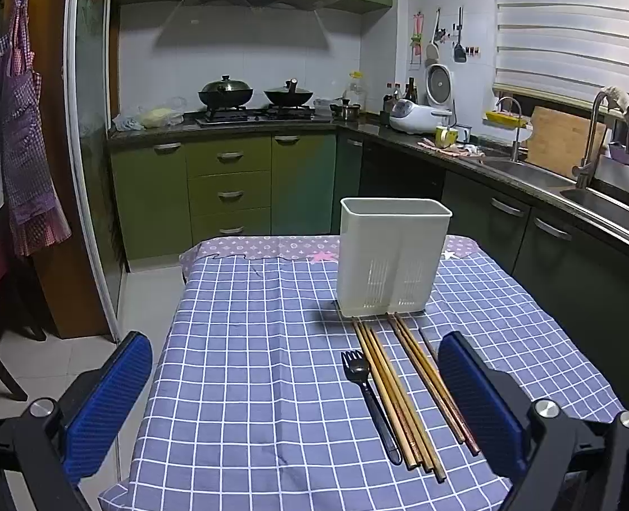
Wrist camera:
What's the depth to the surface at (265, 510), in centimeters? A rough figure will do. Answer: Approx. 24cm.
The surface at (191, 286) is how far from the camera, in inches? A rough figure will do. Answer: Approx. 21in.
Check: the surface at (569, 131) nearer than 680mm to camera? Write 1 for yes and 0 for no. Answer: 0
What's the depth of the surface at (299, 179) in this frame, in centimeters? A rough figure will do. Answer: Approx. 202cm.
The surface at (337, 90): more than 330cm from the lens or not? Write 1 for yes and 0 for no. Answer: 0
